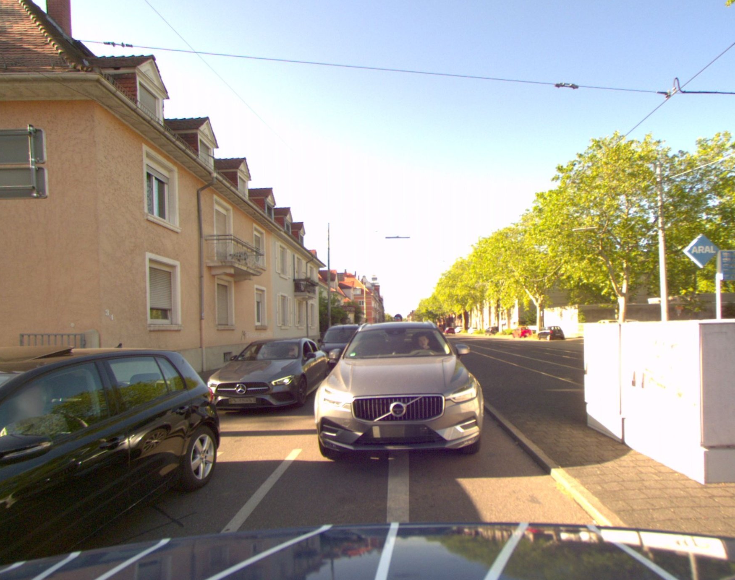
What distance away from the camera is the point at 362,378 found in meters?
4.65

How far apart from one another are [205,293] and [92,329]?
5.34 m

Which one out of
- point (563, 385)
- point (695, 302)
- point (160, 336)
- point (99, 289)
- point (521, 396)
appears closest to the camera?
point (521, 396)

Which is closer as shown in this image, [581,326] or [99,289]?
[99,289]

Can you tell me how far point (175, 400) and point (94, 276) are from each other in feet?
25.5

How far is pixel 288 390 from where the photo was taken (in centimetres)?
731

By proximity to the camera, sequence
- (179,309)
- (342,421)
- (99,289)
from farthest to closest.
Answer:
(179,309)
(99,289)
(342,421)

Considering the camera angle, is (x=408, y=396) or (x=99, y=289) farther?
(x=99, y=289)

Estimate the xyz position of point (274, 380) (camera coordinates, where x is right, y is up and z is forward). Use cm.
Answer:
(-175, -175, 731)

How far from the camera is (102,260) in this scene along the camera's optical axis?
1010cm

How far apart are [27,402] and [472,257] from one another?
6573 centimetres

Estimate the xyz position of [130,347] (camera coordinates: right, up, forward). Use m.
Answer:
(-6.34, -1.60, 10.73)

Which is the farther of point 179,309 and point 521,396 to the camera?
point 179,309

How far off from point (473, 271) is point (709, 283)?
98.2 ft

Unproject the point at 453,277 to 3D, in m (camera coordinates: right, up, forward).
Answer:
(17.41, 2.38, 76.08)

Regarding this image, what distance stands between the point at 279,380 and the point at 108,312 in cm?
562

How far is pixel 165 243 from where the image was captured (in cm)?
1271

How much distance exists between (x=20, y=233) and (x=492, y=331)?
200ft

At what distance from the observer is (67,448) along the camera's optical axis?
2.66m

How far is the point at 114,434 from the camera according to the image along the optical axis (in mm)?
2973

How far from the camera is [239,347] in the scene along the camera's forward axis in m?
17.5

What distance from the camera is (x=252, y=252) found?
1704cm

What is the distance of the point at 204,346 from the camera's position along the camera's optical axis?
14370 mm
